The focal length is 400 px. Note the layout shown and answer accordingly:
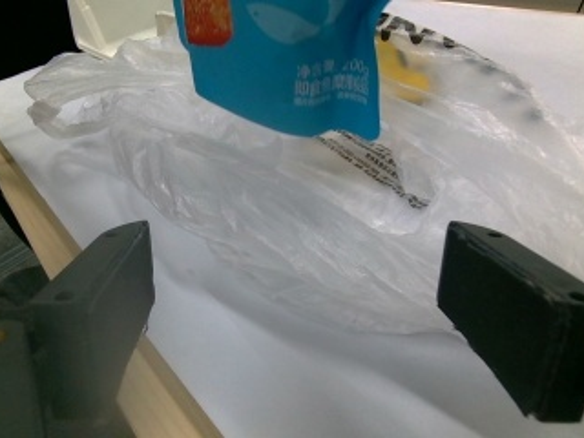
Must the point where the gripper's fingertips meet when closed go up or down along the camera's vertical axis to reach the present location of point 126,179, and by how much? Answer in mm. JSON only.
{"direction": "up", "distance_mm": 35}

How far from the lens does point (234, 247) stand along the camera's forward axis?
215mm

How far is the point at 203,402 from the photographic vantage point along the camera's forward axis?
158mm

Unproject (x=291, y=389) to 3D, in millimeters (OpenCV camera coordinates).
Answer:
(-1, 68, 159)

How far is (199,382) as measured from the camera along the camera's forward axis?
164 mm

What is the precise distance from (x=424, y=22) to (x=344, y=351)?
1.371ft

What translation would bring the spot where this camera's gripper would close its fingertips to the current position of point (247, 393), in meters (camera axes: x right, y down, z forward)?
(-0.018, 0.064, 0.046)

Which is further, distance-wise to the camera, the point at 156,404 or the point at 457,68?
the point at 457,68

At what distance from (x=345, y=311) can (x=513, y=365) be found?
0.350ft

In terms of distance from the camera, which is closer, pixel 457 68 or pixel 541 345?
pixel 541 345

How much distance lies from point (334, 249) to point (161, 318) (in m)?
0.091

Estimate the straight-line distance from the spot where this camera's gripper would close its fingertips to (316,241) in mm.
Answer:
89

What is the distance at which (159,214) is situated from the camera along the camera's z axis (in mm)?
248

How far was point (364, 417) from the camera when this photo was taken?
14.9cm

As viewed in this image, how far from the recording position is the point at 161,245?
0.227 metres

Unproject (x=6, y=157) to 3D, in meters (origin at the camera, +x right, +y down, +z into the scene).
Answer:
(-0.263, -0.056, 0.343)

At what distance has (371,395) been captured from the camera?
0.508 feet

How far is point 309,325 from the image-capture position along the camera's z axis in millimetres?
179

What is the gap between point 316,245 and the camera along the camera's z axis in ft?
0.654

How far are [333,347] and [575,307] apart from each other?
0.114 m

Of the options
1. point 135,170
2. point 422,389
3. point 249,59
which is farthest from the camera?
point 135,170

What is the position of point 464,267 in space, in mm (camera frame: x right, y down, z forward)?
(39, 11, 93)

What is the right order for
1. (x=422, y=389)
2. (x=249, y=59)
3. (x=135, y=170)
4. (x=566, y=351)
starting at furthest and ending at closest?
(x=135, y=170) > (x=249, y=59) > (x=422, y=389) > (x=566, y=351)

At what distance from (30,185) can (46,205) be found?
1.64 inches

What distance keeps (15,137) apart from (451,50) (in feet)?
1.230

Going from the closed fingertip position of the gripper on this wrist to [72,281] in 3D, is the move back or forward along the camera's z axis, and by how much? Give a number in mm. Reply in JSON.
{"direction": "back", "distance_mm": 49}

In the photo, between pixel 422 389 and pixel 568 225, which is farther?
pixel 568 225
